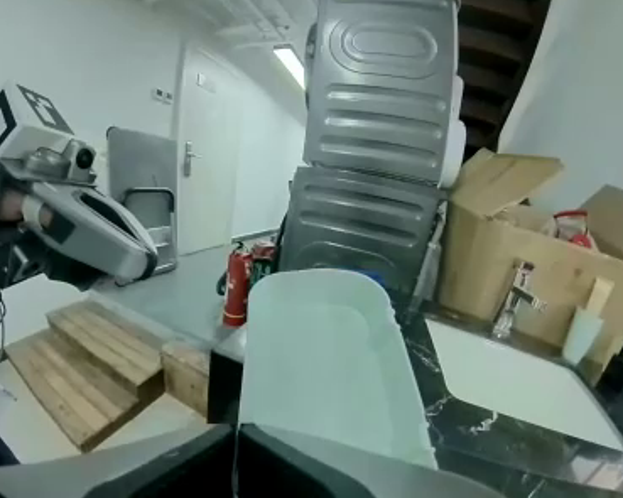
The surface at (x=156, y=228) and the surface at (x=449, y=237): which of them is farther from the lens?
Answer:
the surface at (x=156, y=228)
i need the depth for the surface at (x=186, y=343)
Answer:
1.097 m
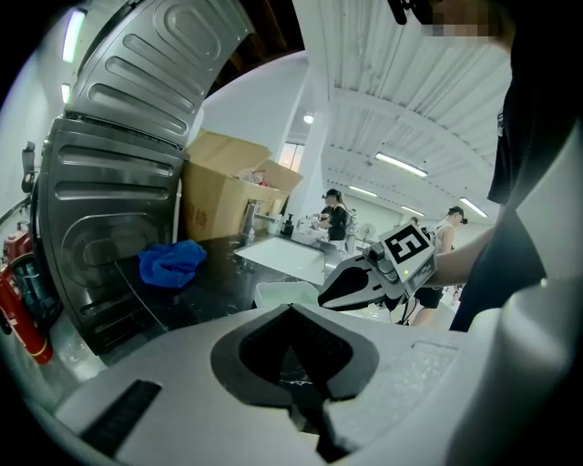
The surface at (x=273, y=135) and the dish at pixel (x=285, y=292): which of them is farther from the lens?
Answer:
the surface at (x=273, y=135)
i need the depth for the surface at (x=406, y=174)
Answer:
3.000 m
